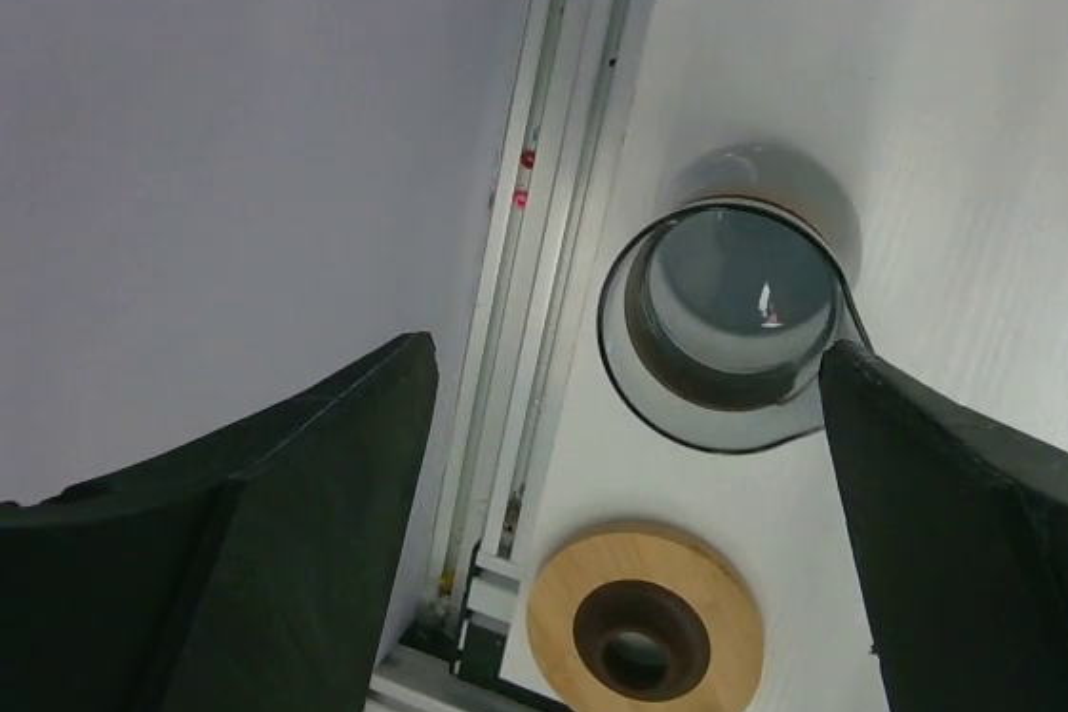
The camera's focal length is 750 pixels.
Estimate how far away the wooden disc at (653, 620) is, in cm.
38.1
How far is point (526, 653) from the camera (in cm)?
39.9
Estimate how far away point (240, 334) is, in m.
0.237
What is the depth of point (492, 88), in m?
0.363
